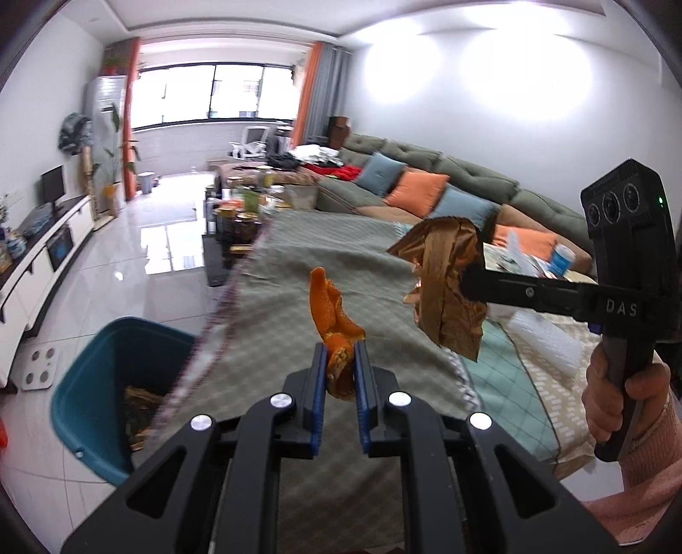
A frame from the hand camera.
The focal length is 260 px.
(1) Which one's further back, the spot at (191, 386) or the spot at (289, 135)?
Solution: spot at (289, 135)
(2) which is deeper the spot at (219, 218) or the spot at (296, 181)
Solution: spot at (296, 181)
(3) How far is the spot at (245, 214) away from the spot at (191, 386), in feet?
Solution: 3.4
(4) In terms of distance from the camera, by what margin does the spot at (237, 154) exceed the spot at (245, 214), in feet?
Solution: 7.8
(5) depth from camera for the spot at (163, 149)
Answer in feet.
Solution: 10.6
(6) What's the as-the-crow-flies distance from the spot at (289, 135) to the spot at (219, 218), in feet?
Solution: 12.0
